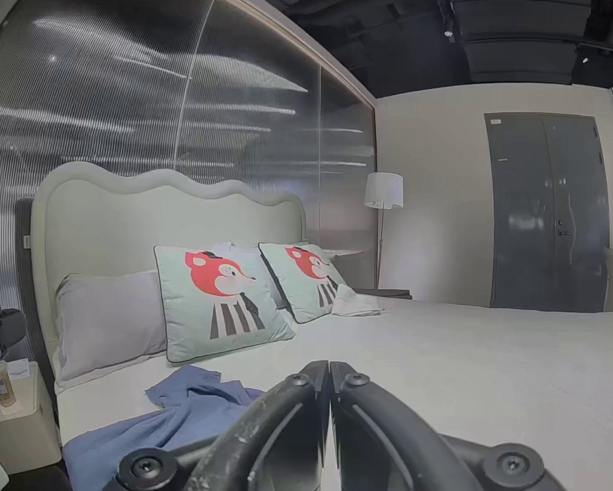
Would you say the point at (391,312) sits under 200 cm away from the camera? Yes.
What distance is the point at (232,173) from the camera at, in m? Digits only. 1.334
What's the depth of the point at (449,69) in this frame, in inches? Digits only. 88.3
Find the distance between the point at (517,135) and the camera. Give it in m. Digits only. 1.909
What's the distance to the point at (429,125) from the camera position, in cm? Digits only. 252.7
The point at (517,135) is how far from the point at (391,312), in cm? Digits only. 254.0
